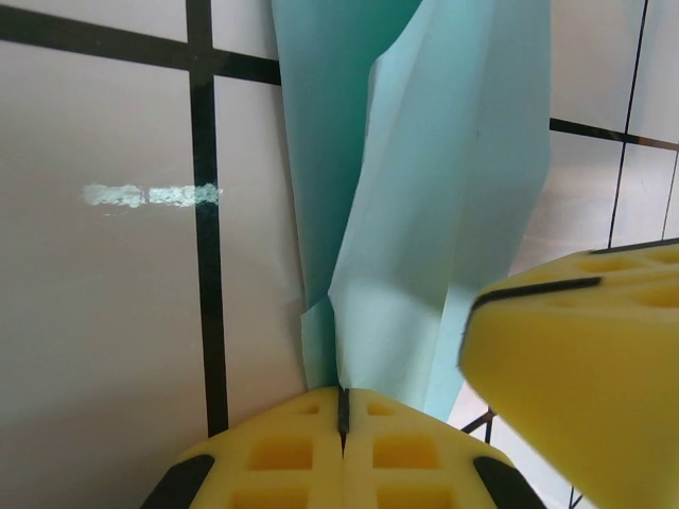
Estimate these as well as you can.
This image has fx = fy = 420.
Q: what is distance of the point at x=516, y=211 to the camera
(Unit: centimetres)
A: 13.5 cm
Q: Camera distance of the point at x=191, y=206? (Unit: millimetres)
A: 67 mm
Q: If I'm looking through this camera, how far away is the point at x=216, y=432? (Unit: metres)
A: 0.077 m
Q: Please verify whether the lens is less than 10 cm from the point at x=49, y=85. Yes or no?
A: Yes
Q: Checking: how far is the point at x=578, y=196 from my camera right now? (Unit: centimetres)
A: 16.7 cm
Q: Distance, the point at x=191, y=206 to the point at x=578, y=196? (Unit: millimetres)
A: 157 mm
